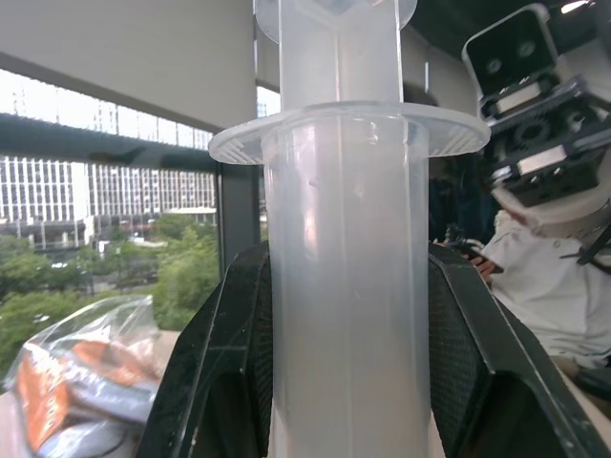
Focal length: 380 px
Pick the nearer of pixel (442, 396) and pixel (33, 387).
pixel (442, 396)
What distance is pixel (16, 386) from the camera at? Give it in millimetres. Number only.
305
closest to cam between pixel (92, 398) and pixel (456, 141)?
pixel (456, 141)
